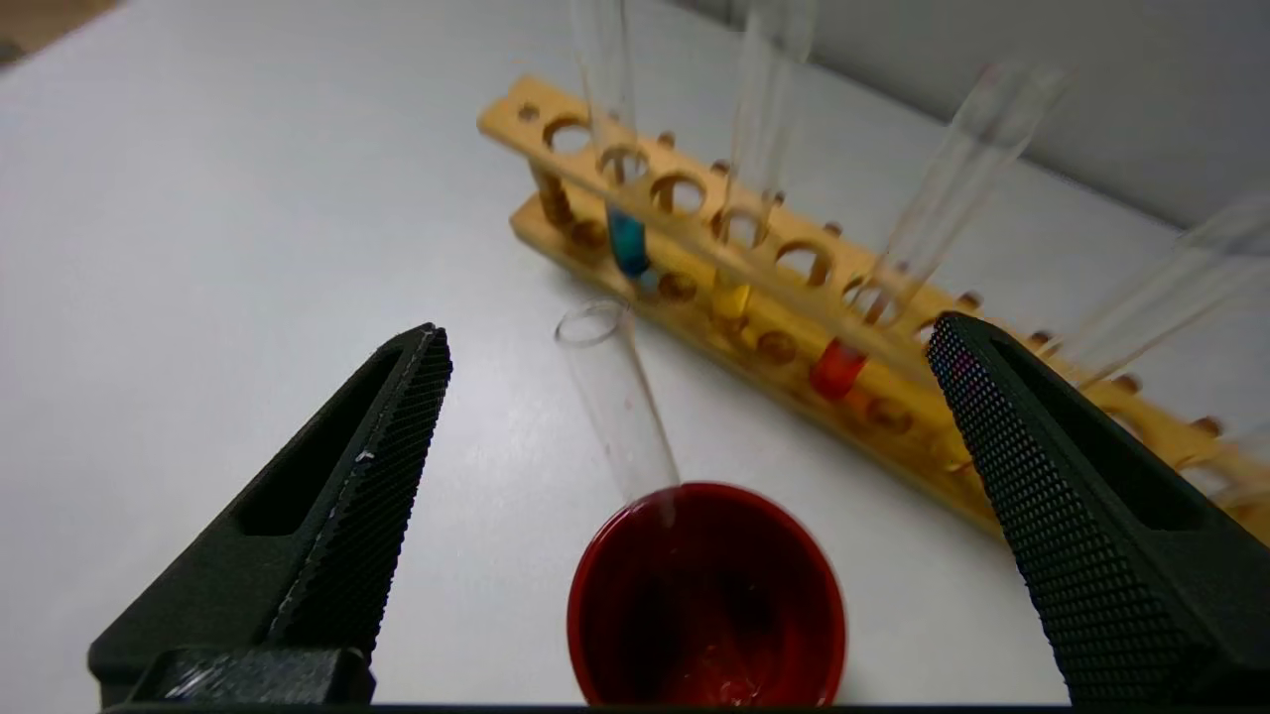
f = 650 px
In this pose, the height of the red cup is 9 centimeters.
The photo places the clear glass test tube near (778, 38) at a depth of 17 centimeters.
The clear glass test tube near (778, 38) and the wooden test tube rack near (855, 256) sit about 10 centimeters from each other.
